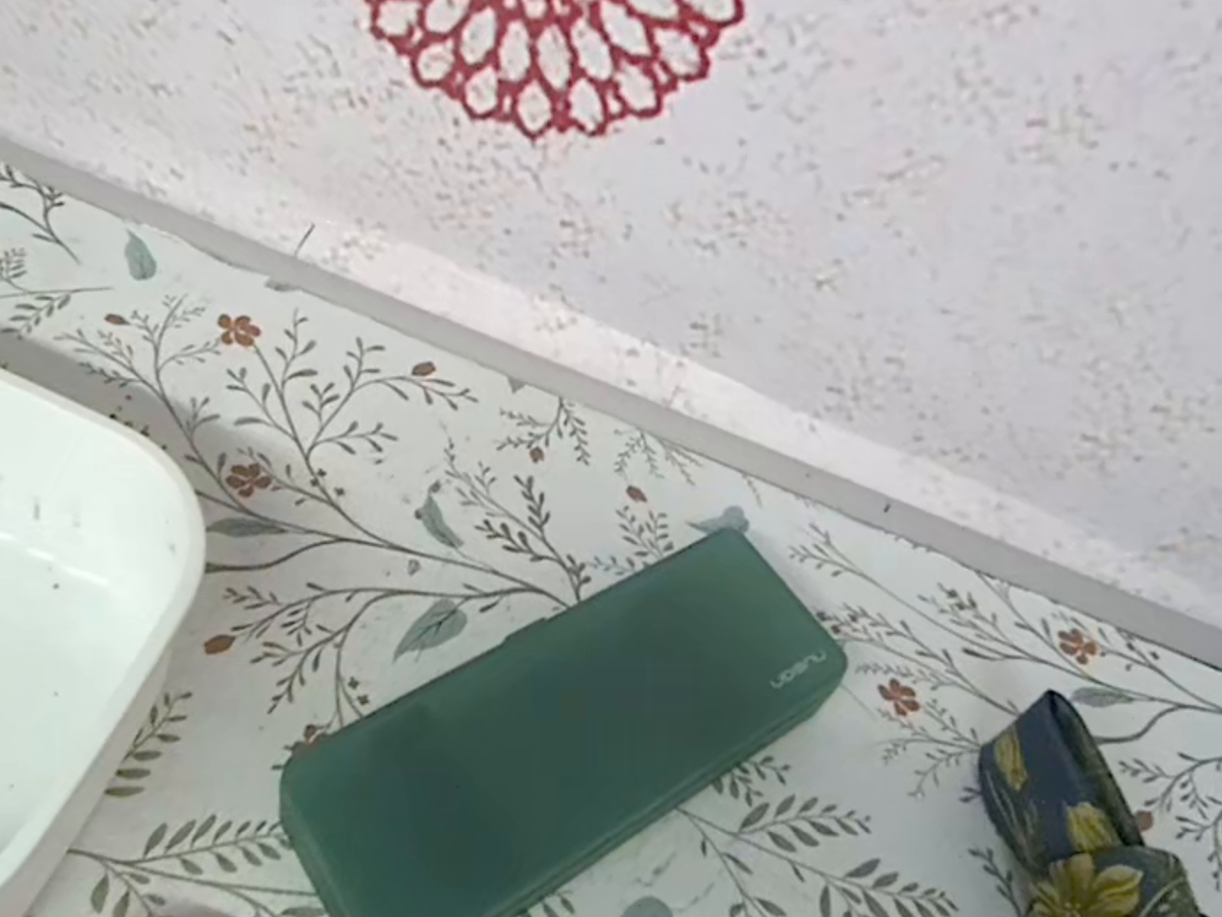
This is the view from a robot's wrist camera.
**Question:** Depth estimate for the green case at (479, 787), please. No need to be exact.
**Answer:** About 0.37 m from the camera.

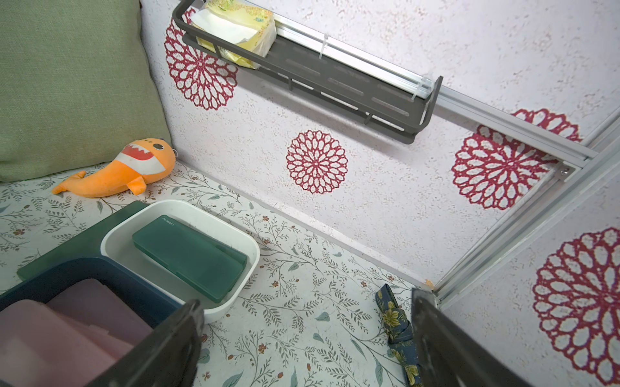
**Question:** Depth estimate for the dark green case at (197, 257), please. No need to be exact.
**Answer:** About 0.40 m from the camera.

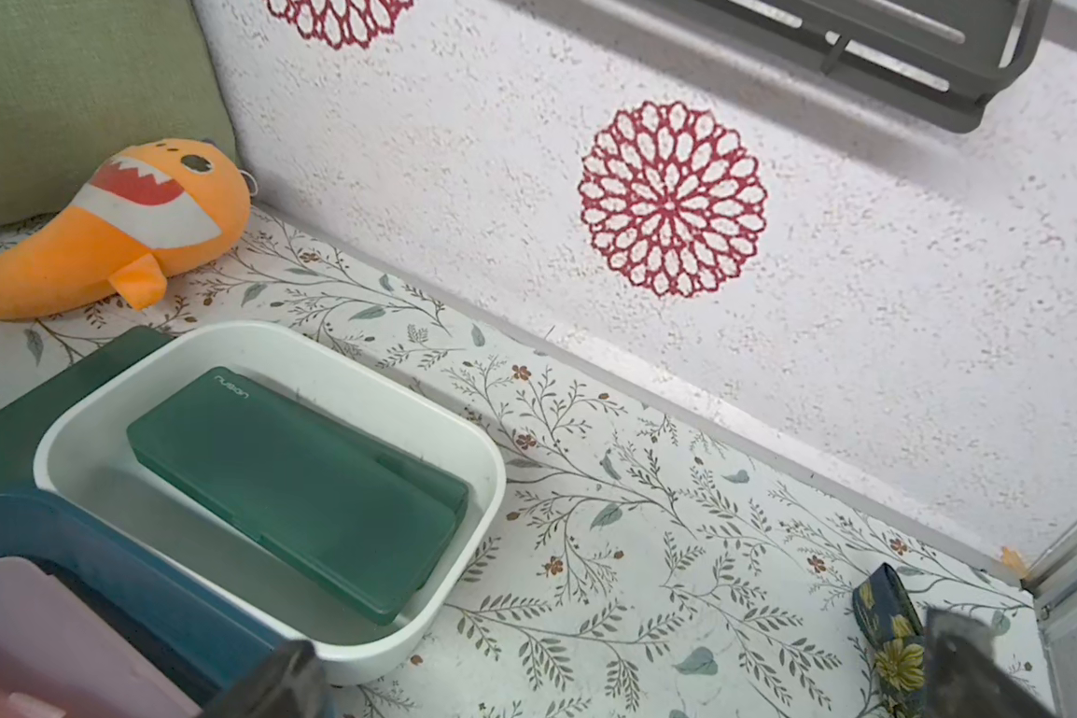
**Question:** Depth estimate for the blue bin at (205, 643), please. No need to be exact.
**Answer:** About 0.33 m from the camera.

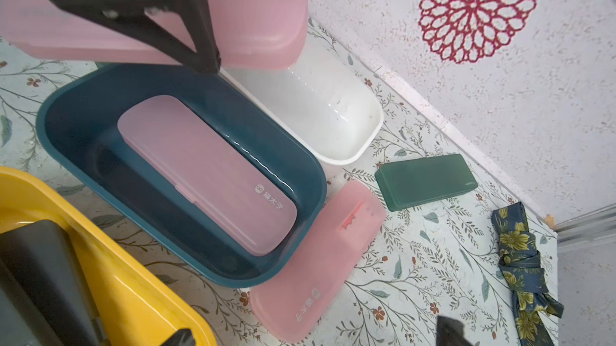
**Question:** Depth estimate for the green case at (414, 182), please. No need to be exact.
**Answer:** About 0.40 m from the camera.

